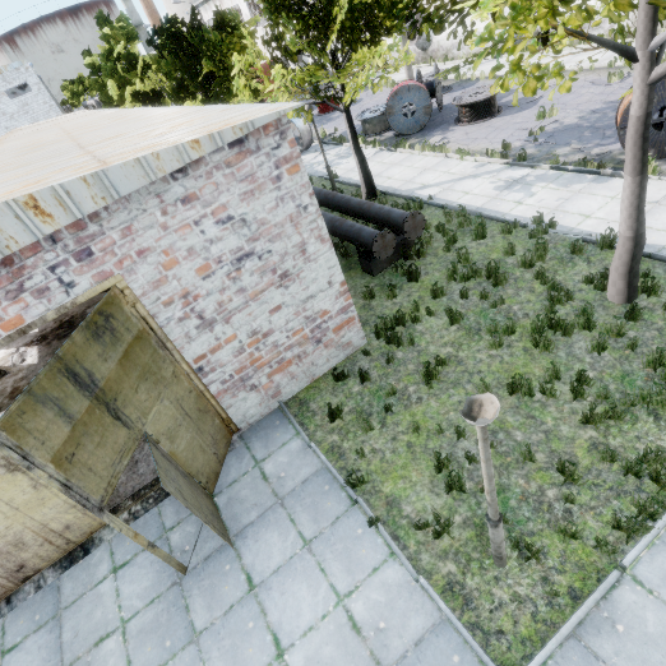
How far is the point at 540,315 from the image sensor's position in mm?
7832

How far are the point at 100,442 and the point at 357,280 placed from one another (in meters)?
7.86

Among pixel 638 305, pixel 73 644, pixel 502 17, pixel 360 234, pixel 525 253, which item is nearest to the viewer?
pixel 502 17

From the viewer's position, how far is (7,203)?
496 cm

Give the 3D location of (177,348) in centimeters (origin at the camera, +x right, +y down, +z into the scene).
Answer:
(-269, 28, 710)

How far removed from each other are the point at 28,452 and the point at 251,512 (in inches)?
146

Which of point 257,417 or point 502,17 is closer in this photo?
point 502,17

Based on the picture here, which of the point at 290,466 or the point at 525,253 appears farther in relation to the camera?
the point at 525,253

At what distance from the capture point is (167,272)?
650cm

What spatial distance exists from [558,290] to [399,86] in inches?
572

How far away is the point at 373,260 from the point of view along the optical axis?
11213 mm

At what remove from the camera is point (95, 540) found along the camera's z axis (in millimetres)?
7610

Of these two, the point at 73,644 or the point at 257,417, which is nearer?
the point at 73,644

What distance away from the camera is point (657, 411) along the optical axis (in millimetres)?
6180

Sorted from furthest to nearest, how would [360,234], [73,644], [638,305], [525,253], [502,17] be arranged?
[360,234], [525,253], [638,305], [73,644], [502,17]

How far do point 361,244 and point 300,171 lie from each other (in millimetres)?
4157

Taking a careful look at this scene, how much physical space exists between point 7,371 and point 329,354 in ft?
40.5

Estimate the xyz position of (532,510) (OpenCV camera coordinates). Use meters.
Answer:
(2.82, 2.52, 5.68)

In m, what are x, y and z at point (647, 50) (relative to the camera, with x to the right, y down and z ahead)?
(4.21, -3.78, 5.59)

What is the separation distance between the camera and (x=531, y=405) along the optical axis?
6.93 m

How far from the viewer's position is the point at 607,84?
16400mm

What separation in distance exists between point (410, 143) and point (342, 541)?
1755cm

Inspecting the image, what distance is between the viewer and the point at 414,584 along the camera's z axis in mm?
5441
